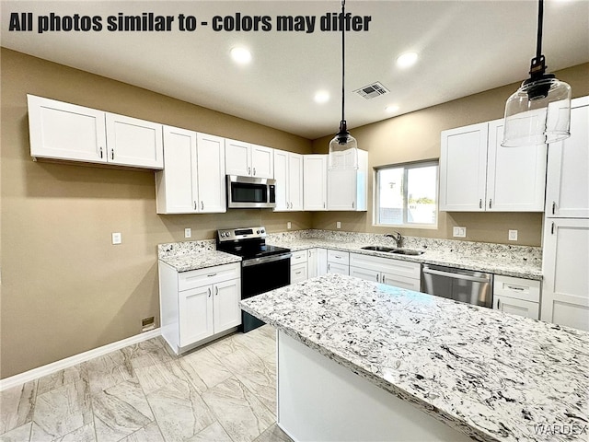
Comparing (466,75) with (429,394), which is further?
(466,75)

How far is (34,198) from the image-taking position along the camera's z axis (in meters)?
2.15

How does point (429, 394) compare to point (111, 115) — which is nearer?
point (429, 394)

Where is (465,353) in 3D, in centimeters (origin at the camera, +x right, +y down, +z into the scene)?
(65, 50, 95)

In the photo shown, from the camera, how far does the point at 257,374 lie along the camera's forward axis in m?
2.24

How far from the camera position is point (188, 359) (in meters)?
2.46

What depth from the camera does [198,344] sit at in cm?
264

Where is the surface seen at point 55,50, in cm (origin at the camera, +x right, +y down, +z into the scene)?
(-194, -139, 204)

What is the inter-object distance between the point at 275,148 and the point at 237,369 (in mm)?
3116

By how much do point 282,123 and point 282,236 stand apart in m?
1.79

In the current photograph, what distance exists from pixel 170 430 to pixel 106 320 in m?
1.43

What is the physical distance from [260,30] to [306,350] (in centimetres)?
215

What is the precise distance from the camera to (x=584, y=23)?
1772 millimetres

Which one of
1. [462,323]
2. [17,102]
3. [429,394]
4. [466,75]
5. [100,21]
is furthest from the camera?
[466,75]

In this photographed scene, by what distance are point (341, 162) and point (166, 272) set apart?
2.17 meters

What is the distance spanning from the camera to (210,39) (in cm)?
190

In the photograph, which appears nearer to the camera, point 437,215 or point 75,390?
point 75,390

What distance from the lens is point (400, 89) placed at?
8.97 feet

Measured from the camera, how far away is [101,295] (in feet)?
8.22

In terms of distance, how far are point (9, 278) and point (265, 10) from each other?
2881 millimetres

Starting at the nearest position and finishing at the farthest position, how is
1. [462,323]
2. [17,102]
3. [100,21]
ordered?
[462,323] → [100,21] → [17,102]

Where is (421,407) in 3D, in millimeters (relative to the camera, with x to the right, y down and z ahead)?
(378, 552, 743)

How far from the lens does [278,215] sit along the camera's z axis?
4.19 metres
